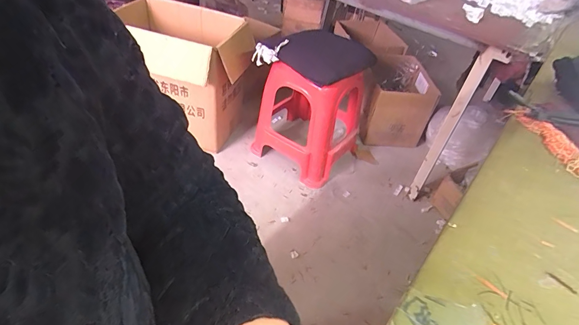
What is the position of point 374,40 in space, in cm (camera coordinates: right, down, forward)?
(52.2, -75.5, 212.5)

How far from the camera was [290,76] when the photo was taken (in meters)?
1.263

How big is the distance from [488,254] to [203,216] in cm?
29.2

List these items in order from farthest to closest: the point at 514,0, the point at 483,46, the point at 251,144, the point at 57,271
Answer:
the point at 251,144, the point at 514,0, the point at 483,46, the point at 57,271

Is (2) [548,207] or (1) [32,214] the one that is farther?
(2) [548,207]

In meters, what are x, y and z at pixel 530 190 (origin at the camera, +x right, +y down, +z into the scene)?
(0.303, 0.035, 0.434)

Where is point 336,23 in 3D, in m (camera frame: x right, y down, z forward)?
(0.291, -0.859, 2.132)

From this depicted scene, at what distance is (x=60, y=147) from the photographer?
0.526ft

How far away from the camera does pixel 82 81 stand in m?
0.176

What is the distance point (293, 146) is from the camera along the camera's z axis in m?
1.421

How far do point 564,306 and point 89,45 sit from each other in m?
0.436

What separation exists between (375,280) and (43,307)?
115.9 cm

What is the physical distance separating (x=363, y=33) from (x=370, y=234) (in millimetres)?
1424

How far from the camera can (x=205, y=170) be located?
0.985 ft

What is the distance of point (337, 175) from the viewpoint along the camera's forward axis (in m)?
1.518

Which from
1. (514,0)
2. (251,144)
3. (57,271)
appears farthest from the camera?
(251,144)

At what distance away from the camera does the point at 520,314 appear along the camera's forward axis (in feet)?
1.029

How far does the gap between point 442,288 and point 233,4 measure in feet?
6.950

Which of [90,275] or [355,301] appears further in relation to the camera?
[355,301]

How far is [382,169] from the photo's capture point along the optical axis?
1.551 m

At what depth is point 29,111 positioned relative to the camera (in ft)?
0.508

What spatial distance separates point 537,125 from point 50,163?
62.3 cm

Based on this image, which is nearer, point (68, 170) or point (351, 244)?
point (68, 170)
